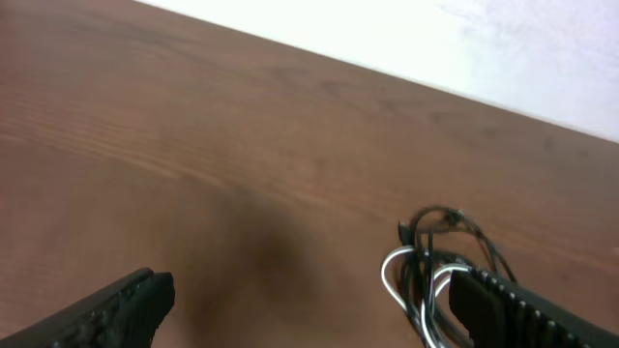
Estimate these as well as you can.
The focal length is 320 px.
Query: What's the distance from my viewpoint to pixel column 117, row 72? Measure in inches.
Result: ~16.9in
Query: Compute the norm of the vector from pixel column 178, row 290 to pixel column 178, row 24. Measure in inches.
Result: ~18.2in
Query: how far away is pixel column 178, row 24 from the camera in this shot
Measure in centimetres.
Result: ~53.9cm
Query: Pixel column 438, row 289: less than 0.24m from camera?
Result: no
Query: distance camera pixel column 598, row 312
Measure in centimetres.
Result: ~37.5cm
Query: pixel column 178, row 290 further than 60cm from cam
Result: no
